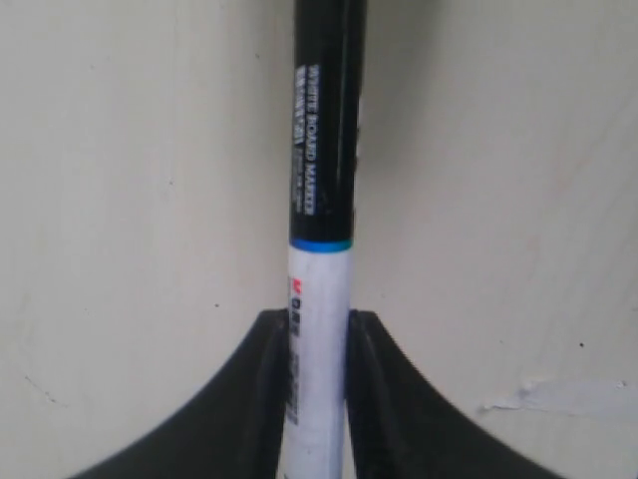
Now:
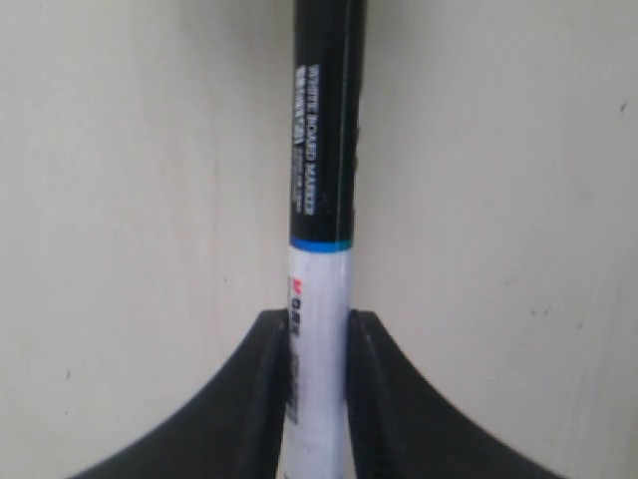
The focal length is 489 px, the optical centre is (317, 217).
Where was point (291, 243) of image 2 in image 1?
moved
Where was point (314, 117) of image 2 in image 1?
moved
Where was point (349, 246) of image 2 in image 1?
moved
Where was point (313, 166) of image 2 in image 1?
moved
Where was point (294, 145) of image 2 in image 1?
moved
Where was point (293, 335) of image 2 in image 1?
moved
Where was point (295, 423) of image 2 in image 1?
moved
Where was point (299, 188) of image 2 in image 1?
moved
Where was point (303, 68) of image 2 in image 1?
moved
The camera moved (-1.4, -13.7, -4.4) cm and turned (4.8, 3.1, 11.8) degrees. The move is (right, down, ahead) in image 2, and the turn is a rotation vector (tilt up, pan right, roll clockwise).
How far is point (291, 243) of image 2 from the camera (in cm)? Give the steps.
Same point in image 1: it moved, so can't triangulate
Depth ~ 10.6 cm
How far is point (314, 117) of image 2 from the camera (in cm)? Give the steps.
Same point in image 1: it moved, so can't triangulate
Depth ~ 9.6 cm
